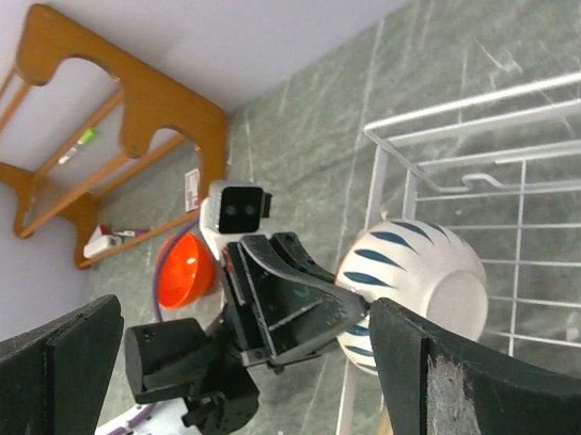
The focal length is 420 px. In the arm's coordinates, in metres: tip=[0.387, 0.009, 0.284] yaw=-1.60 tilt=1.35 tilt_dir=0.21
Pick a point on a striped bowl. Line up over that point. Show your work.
Striped bowl: at (415, 263)
Spot straight below the gripper: (506, 361)
Offset right in the picture ≈ 0.003 m
Offset up in the picture ≈ 0.044 m
Picture right, in the arm's axes = (cos(yaw), sin(yaw)) = (cos(-1.60), sin(-1.60)) = (-0.029, -1.000)
Picture up, in the arm's axes = (-sin(yaw), cos(yaw)) = (1.000, -0.029)
Move = offset right × picture right + offset up × picture up = 0.003 × (-0.029, -1.000) + 0.044 × (1.000, -0.029) = (0.044, -0.004) m
Goal = tip + move = (0.387, 0.009) + (0.044, -0.004) = (0.431, 0.005) m
Distance to move = √(0.044² + (-0.004)²) = 0.044 m
Already lined up (within 0.02 m)? 0.044 ≥ 0.02, so no
